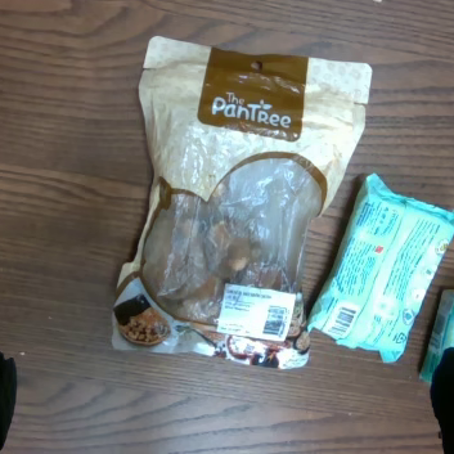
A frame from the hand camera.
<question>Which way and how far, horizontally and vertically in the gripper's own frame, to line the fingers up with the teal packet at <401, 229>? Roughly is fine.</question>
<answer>Move 13 cm to the right and 6 cm down.</answer>
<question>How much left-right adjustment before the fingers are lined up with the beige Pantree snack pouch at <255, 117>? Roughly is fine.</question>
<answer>Probably 3 cm to the right.</answer>
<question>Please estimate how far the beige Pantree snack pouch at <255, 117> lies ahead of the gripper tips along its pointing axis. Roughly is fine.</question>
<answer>Estimated 21 cm.</answer>
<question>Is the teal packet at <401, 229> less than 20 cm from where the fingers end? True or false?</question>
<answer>False.</answer>
